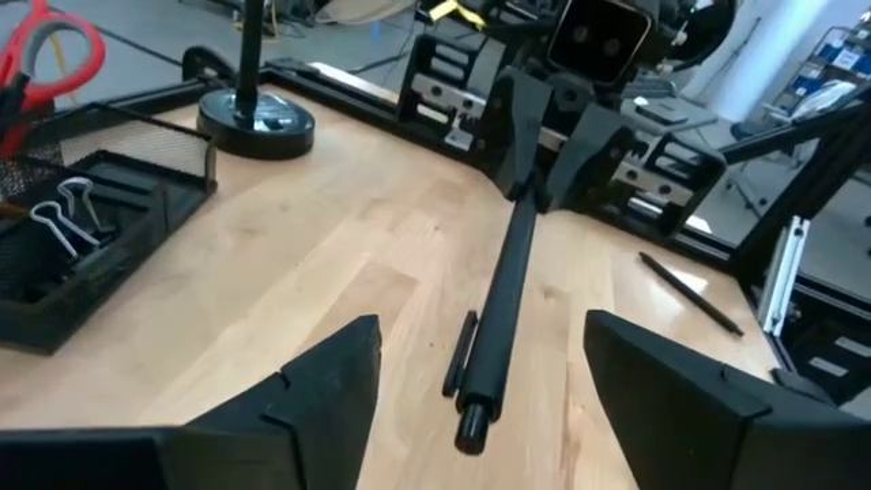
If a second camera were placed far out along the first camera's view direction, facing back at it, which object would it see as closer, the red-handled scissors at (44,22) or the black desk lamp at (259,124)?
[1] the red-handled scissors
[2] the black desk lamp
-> 2
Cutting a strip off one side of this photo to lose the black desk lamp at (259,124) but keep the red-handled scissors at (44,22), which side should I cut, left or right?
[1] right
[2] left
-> 1
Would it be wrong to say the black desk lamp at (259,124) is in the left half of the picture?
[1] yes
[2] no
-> 2
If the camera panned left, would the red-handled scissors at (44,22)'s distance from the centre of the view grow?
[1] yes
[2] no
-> 2
